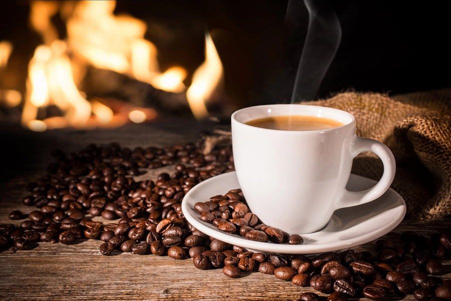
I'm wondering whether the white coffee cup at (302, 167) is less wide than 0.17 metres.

yes

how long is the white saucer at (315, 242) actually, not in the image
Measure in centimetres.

12 centimetres

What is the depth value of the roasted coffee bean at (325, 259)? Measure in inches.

13 inches

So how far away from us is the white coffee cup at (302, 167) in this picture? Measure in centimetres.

32 centimetres

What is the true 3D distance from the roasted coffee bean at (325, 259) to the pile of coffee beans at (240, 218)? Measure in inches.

2 inches

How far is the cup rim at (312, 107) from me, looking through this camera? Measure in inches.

14 inches

